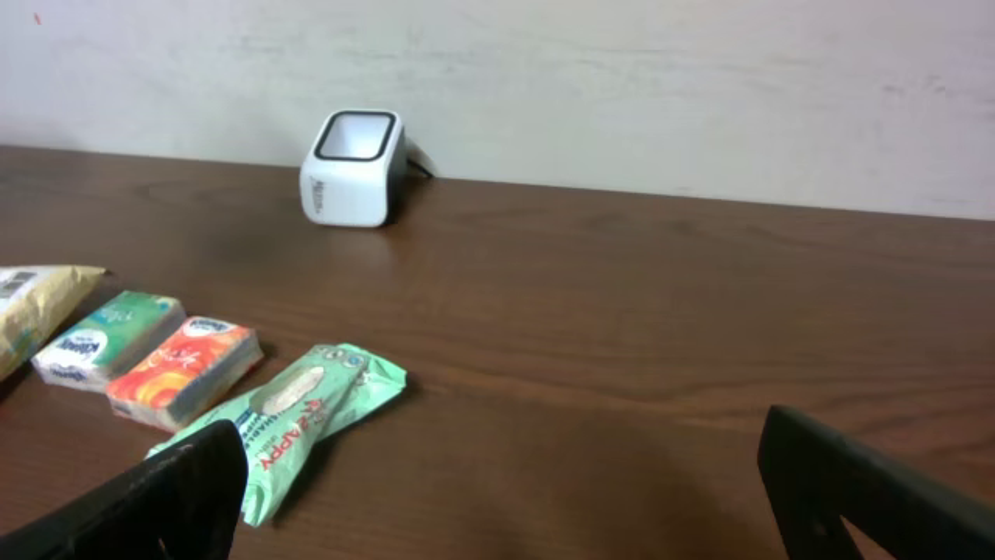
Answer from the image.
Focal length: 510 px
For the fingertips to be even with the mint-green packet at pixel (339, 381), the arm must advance 16.8 centimetres.
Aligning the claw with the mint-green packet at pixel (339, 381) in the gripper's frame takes 9.0 centimetres left and 10.5 centimetres down.
